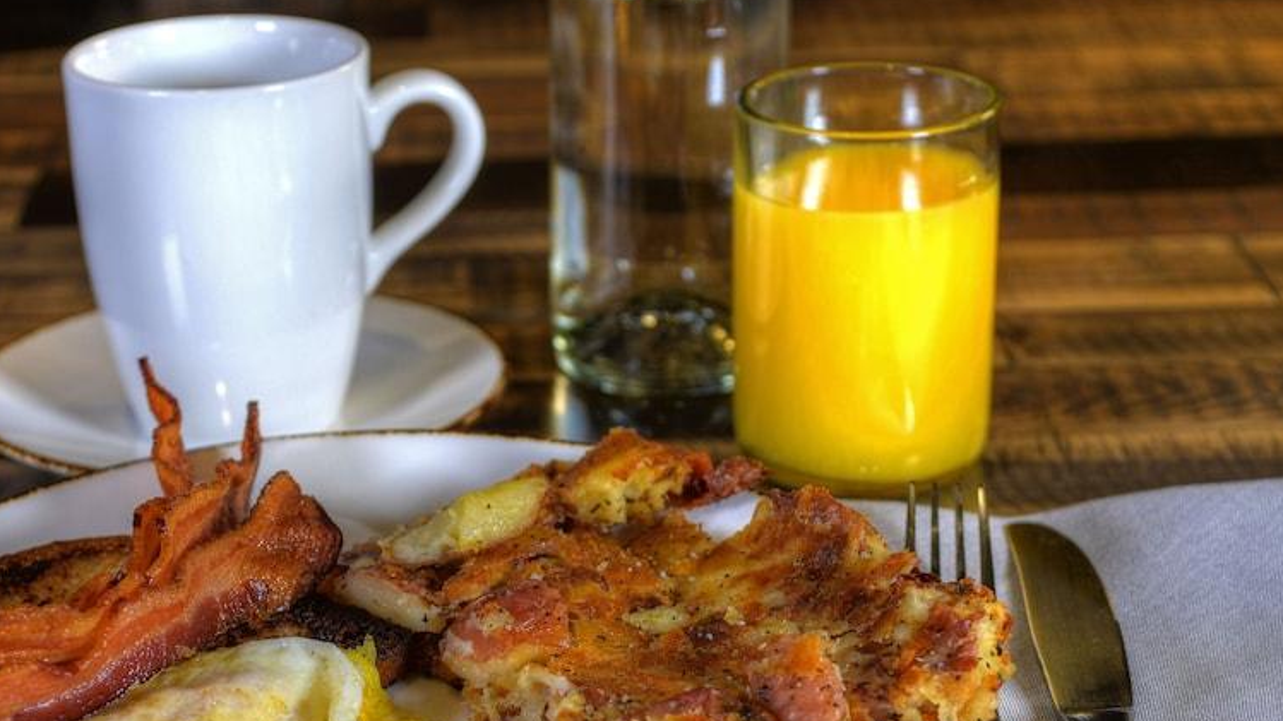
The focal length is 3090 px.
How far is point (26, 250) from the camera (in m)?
1.122
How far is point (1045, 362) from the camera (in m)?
1.002
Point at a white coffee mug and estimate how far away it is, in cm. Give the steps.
Position in the image: (244, 208)
Edge pixels: (233, 437), (250, 16)
Size in the image = sqrt((250 - 233)^2 + (437 - 16)^2) = 421 px
Physical size ≈ 12.4 cm
Distance = focal length * physical size / size in the image = 3090 * 12.4 / 421 = 91.0 cm
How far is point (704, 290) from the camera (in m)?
0.988
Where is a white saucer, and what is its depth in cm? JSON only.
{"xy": [100, 430], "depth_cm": 92.6}
